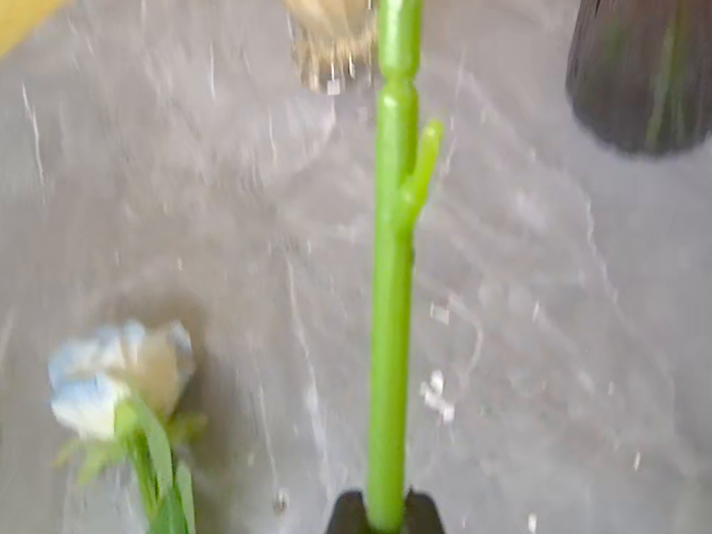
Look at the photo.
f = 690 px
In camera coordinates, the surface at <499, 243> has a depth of 17 inches.
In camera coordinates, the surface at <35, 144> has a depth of 22 inches.
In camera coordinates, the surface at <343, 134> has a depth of 20 inches.
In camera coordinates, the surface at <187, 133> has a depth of 21 inches.
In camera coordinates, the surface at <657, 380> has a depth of 15 inches.
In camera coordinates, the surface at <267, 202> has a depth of 19 inches.
